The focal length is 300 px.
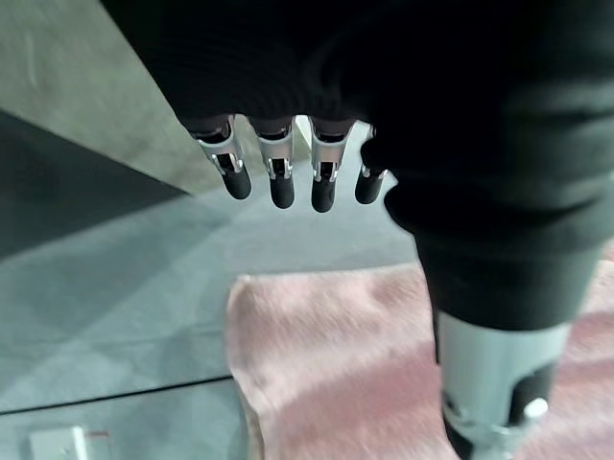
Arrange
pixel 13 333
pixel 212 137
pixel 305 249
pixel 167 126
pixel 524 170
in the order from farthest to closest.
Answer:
1. pixel 13 333
2. pixel 305 249
3. pixel 167 126
4. pixel 212 137
5. pixel 524 170

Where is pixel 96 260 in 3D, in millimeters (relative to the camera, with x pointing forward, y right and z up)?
(354, -254, -14)

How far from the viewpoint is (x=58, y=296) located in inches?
14.34

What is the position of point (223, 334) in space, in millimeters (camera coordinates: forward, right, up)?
(310, -93, -90)

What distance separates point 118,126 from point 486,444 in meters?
0.22

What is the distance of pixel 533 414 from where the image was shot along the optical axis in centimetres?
7.1

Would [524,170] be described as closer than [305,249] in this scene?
Yes

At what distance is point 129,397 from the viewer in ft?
1.10

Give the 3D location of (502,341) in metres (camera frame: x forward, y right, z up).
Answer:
(0.062, 0.039, -0.019)

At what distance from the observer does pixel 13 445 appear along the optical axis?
36.9 centimetres

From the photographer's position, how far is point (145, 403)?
1.088 ft

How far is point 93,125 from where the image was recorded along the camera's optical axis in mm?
163

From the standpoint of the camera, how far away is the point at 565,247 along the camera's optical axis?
0.05 meters

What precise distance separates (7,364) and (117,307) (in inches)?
7.38

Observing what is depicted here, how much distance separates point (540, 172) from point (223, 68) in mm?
65

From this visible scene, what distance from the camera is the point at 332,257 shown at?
291 mm

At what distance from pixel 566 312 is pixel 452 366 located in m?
0.03

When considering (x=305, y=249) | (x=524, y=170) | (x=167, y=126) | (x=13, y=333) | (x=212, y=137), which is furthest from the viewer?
(x=13, y=333)

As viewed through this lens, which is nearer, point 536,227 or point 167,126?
point 536,227

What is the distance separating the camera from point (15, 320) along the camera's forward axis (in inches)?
14.87

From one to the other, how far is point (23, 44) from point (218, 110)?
0.298 feet

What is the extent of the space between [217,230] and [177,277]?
6.9 cm

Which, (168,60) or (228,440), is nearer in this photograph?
(168,60)
